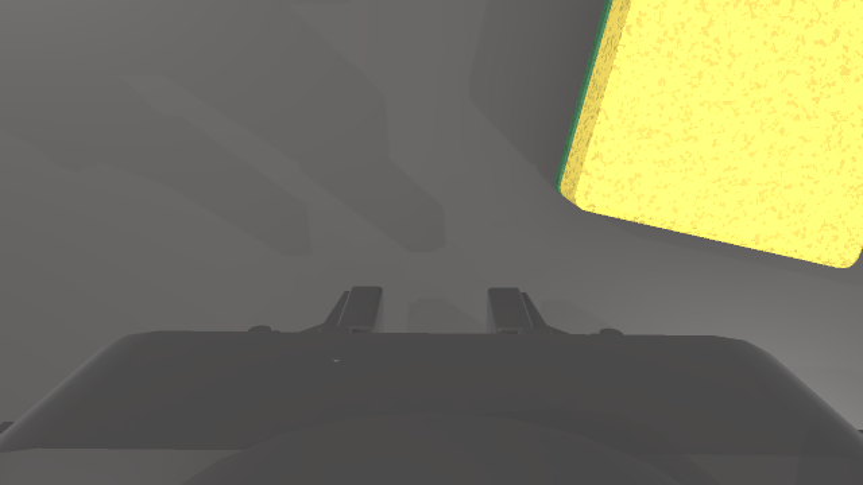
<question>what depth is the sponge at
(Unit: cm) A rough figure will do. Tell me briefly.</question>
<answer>Approximately 13 centimetres.</answer>
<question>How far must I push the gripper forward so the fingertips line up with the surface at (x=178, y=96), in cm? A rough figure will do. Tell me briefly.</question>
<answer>Roughly 2 centimetres ahead of the tips.</answer>
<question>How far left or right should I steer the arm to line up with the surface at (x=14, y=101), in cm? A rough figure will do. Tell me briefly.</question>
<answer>Probably 11 centimetres left.</answer>
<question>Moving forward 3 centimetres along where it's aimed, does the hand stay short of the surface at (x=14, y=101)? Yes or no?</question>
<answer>No.</answer>
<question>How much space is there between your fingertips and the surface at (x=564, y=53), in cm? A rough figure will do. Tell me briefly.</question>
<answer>roughly 7 centimetres</answer>
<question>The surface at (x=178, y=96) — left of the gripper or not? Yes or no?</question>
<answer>Yes.</answer>
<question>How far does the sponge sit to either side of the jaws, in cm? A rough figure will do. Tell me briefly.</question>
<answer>Roughly 7 centimetres right.</answer>
